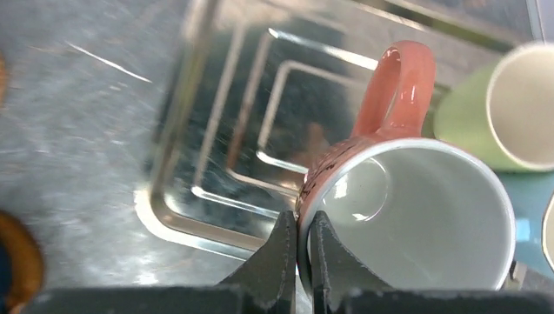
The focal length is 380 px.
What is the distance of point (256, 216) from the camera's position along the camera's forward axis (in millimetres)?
325

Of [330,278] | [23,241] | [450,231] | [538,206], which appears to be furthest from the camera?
[23,241]

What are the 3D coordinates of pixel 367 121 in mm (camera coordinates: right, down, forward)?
(44, -17, 179)

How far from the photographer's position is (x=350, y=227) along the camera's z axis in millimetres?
194

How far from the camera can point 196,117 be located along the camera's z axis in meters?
0.33

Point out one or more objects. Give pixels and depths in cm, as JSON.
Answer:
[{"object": "brown mug", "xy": [412, 226], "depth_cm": 17.5}]

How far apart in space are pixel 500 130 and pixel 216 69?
24.4 centimetres

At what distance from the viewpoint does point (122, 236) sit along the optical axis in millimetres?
326

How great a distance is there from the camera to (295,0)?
330 mm

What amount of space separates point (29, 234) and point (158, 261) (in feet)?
0.35

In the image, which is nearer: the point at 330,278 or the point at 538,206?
the point at 330,278

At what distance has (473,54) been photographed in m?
0.33

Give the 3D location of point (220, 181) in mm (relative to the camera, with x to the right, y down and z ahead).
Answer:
(-47, 21, 326)

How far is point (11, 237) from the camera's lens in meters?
0.31

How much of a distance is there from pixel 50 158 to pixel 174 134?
0.339ft

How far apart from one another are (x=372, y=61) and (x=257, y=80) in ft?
0.34

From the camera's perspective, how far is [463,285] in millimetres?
142

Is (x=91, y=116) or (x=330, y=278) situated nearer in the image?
(x=330, y=278)
